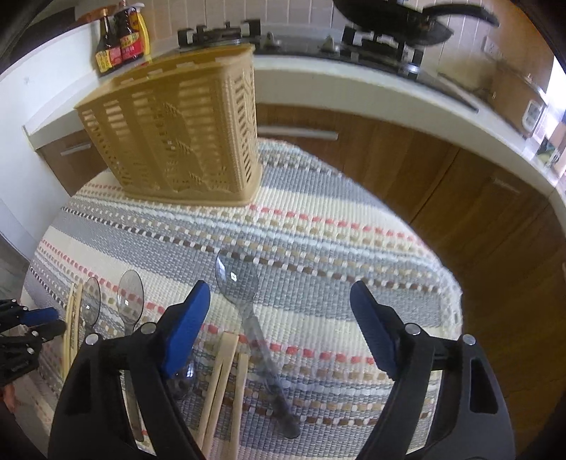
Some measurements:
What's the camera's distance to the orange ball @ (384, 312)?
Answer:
Not in the image.
